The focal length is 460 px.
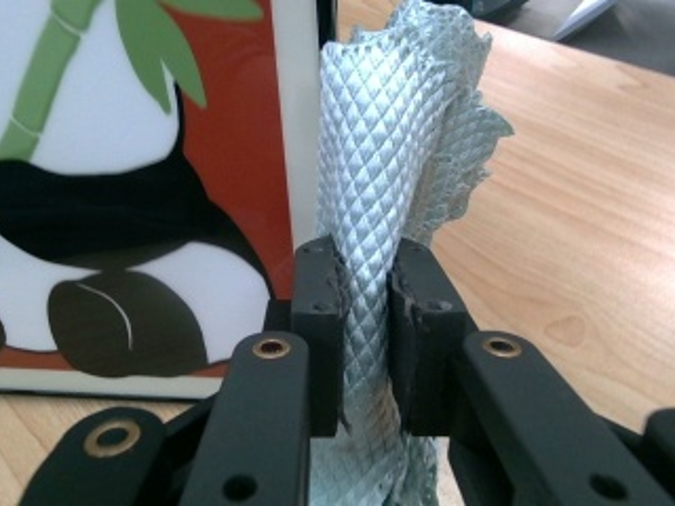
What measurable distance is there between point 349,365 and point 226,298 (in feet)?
0.18

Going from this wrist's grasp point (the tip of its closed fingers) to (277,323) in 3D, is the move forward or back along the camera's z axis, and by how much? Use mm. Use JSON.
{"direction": "back", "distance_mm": 29}

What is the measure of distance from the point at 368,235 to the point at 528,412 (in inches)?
1.72

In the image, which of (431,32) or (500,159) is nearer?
(431,32)

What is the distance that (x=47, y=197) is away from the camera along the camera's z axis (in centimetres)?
11.8

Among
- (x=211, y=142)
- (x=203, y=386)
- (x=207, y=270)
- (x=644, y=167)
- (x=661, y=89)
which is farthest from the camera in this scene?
(x=661, y=89)

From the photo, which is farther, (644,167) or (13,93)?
(644,167)

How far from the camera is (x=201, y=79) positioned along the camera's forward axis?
0.327 feet

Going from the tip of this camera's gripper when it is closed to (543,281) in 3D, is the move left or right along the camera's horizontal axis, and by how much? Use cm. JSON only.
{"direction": "right", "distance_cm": 7.7}

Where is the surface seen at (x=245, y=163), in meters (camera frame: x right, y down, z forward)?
(-0.022, -0.022, 0.110)

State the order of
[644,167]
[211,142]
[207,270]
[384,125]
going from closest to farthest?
[384,125]
[211,142]
[207,270]
[644,167]

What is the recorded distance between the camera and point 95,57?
0.323ft

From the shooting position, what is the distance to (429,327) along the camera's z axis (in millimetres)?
75

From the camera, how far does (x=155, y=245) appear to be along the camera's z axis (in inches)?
4.90

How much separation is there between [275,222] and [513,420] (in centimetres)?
7.7

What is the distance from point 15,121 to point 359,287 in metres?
0.09

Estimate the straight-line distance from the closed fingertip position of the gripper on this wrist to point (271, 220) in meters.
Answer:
0.03

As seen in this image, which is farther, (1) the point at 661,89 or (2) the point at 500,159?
(1) the point at 661,89

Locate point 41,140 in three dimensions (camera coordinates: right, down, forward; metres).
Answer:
(-0.073, -0.028, 0.110)

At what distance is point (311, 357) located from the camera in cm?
7.5

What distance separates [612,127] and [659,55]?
1.55 m

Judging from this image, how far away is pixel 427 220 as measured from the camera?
11.8 centimetres

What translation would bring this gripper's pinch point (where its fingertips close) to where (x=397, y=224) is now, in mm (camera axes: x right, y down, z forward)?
(7, -12, -20)

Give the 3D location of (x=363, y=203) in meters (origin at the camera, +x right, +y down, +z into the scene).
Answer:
(0.005, -0.010, 0.090)

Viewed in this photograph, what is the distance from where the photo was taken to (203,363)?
14.8 cm

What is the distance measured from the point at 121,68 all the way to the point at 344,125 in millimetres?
53

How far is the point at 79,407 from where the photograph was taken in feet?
0.54
